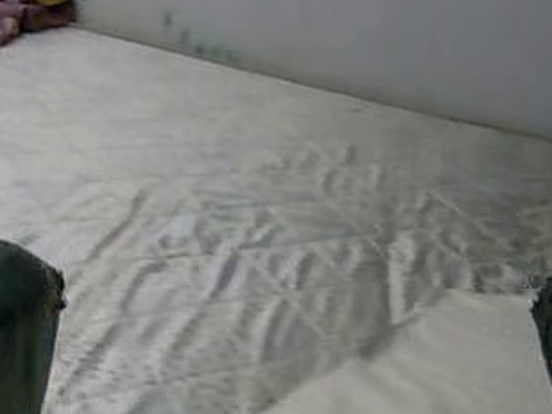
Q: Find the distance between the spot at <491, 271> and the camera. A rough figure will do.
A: 36 inches
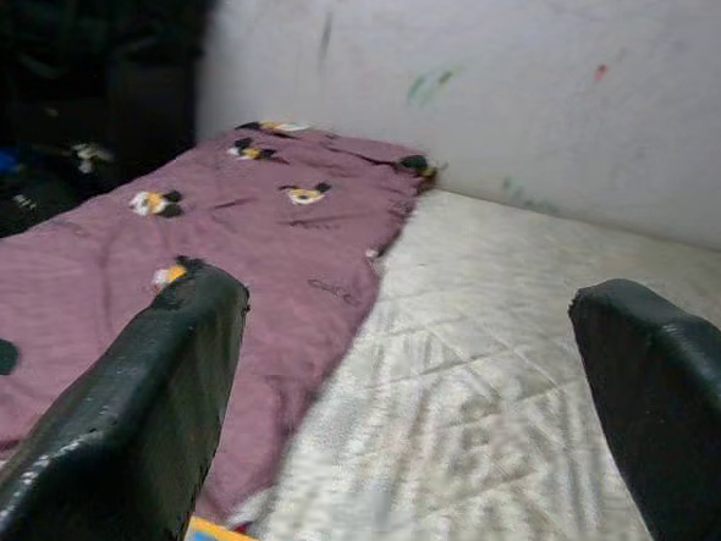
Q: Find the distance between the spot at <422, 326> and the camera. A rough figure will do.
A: 32 inches
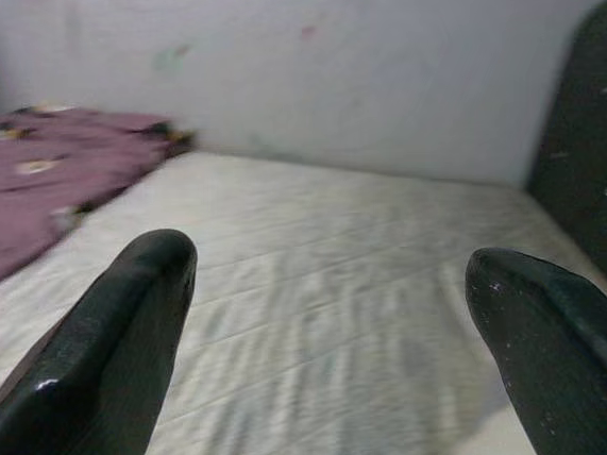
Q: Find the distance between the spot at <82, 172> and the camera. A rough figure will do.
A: 42 inches
